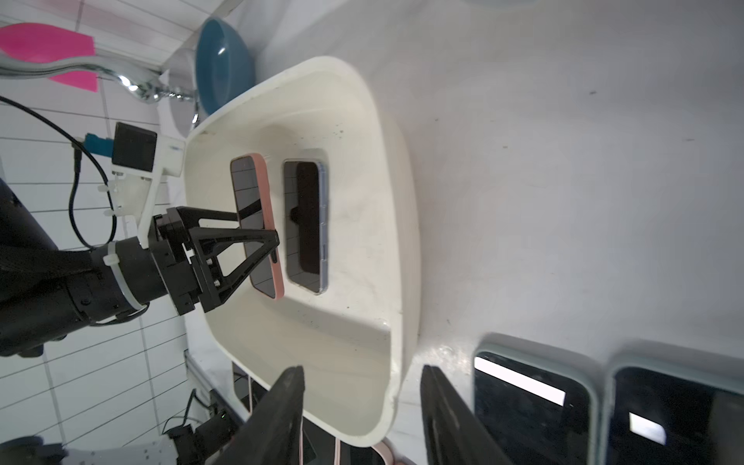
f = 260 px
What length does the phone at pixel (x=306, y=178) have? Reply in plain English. Looks like 6 inches.
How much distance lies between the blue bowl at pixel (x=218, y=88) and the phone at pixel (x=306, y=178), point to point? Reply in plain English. Approximately 9 inches.
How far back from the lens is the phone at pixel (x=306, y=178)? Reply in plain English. It's about 12 inches away.
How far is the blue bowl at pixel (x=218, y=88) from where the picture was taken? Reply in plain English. About 15 inches.
